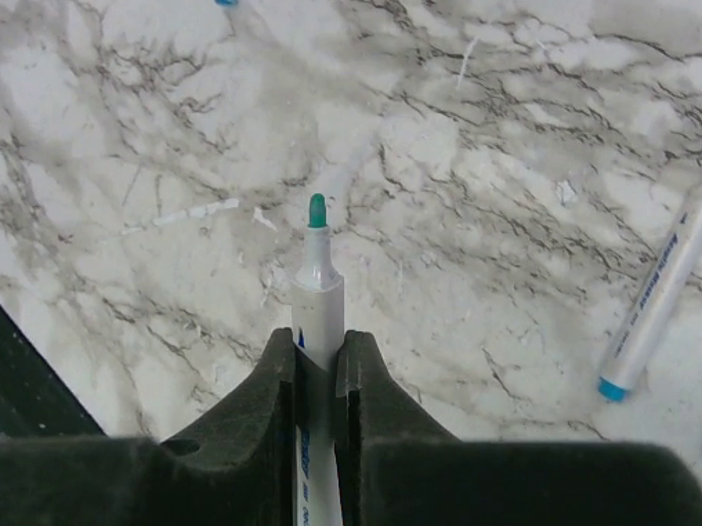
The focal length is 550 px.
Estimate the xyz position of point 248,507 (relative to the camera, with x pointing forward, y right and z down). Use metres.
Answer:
(0.060, -0.011, 0.027)

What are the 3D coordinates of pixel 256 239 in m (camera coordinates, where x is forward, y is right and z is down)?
(0.305, -0.053, -0.013)

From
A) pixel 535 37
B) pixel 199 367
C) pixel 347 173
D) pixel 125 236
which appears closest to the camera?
pixel 535 37

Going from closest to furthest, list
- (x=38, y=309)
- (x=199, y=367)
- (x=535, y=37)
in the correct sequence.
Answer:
(x=535, y=37) < (x=199, y=367) < (x=38, y=309)

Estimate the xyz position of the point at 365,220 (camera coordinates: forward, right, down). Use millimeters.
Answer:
(279, 7, -22)

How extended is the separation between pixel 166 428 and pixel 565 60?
292mm

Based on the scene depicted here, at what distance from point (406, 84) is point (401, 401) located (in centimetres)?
21.4

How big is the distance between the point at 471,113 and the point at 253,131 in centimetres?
12.3

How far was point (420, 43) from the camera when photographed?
27.3cm

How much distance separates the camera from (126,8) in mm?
353

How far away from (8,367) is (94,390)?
83mm

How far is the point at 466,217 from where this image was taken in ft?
0.850

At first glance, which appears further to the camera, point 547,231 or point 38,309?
point 38,309

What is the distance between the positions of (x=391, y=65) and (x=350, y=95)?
0.086ft

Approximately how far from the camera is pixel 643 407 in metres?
0.225

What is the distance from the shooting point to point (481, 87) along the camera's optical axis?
0.851ft

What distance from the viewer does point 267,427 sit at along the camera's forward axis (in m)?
0.081

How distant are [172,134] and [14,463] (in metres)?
0.325

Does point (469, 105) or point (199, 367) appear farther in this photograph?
point (199, 367)

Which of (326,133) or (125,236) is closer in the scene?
(326,133)

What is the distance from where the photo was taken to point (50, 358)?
365 millimetres

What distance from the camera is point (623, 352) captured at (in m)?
0.221

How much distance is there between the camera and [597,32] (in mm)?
240
